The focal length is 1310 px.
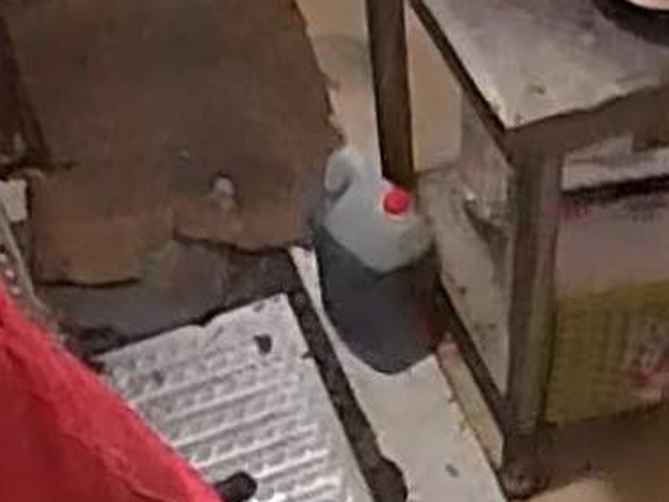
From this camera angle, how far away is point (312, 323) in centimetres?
187.9

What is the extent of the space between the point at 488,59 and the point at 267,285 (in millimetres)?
832

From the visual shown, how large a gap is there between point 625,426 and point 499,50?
0.717m

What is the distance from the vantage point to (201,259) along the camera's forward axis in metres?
1.999

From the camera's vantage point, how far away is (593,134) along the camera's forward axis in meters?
1.152

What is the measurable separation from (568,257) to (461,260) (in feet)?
0.650

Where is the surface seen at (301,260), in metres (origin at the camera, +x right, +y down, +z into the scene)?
(-0.044, 0.015, 1.901)

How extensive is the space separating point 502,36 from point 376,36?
56.4 centimetres

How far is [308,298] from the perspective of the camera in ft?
6.188

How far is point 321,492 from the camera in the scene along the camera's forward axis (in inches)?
67.75

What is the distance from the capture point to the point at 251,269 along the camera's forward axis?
1.963 m

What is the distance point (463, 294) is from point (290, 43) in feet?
2.374

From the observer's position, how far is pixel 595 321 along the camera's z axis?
1.492m

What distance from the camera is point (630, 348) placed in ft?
4.945

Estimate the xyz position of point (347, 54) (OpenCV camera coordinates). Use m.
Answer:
(0.027, -0.327, 2.249)

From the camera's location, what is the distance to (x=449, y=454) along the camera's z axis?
173.0cm

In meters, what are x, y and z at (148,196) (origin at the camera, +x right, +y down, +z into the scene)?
(-0.279, -0.081, 2.094)
